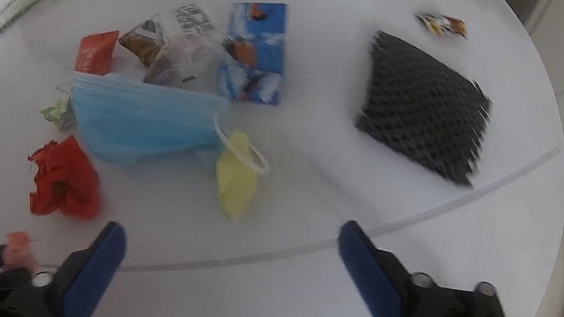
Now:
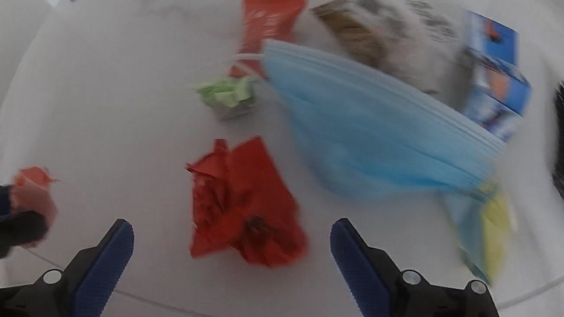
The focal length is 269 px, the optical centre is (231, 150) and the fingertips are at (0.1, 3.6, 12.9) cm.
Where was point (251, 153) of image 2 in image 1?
[68, 146]
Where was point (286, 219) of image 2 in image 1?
[86, 185]
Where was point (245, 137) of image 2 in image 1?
[66, 136]
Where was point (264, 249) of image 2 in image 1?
[67, 202]
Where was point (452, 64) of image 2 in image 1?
[212, 50]
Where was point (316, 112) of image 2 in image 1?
[84, 110]
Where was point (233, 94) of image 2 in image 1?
[59, 110]
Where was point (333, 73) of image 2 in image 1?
[98, 87]
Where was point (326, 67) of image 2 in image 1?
[95, 85]
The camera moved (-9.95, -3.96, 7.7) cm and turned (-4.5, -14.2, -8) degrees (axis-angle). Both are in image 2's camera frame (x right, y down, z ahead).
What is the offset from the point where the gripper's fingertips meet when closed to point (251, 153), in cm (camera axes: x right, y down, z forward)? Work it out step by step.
Same point in image 1: (68, 146)
Lens distortion: too large to triangulate
Depth by eye ≈ 15.8 cm
Right of the camera = (x − centre x) × depth / focal length = (251 − 231) × 15.8 / 269 = 1.2 cm
Down from the camera = (y − centre y) × depth / focal length = (153 − 150) × 15.8 / 269 = 0.2 cm
Offset = (right, down, depth) − fingertips = (1.2, 0.2, 15.8) − (0.1, 3.6, 12.9) = (1.1, -3.4, 2.9) cm
Would closing now pinch that exact spot? no
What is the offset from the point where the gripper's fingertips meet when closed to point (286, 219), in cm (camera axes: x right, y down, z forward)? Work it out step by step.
Same point in image 1: (86, 185)
Lens distortion: too large to triangulate
Depth by eye ≈ 14.4 cm
Right of the camera ≈ 3.1 cm
Down from the camera ≈ 3.9 cm
Offset = (right, down, depth) − fingertips = (3.1, 3.9, 14.4) − (0.1, 3.6, 12.9) = (3.0, 0.3, 1.5) cm
Would closing now pinch that exact spot? maybe
